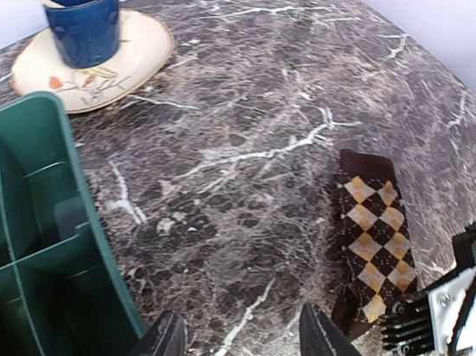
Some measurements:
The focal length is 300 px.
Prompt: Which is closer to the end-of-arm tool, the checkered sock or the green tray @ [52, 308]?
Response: green tray

